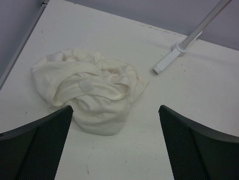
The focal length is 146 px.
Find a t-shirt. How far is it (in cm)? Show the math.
Location: (115, 123)
Edges: (42, 58), (128, 111)
Size in pixels = sqrt((128 - 42)^2 + (111 - 58)^2) = 101 px
Actual size: about 28.0 cm
Depth = focal length * actual size / size in pixels = 146 * 28.0 / 101 = 40.5 cm
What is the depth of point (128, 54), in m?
0.535
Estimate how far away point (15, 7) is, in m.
0.452
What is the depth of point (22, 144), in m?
0.074
